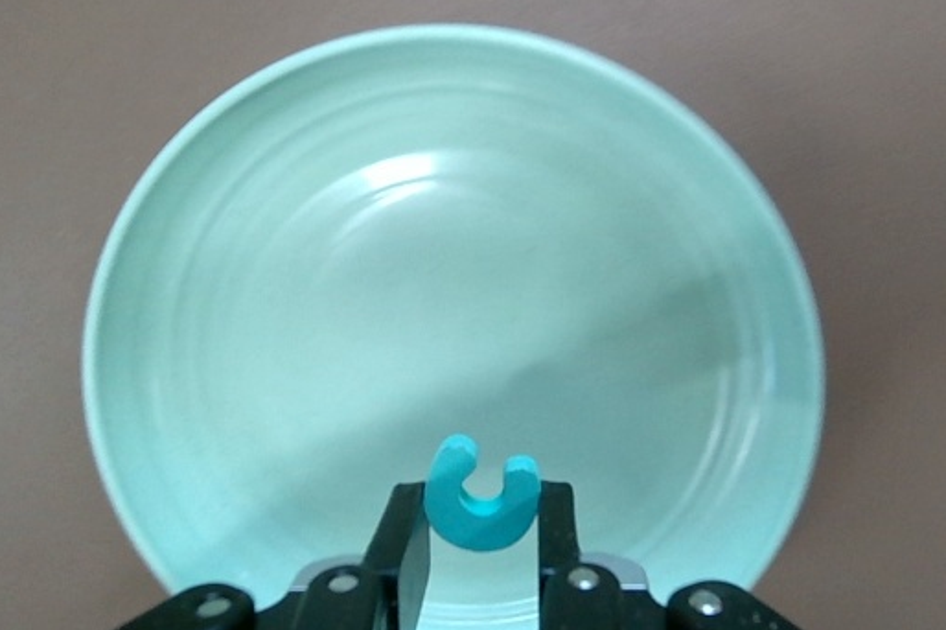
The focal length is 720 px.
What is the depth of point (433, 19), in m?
0.195
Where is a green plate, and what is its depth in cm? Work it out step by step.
Location: (299, 266)
Opposite edges: (84, 320), (813, 307)
Apparent span = sqrt((813 - 84)^2 + (320 - 307)^2) = 729 px
True span: about 19.0 cm
Distance = focal length * true span / apparent span = 720 * 19.0 / 729 = 18.8 cm
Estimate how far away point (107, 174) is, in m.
0.205
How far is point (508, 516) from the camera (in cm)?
15.0
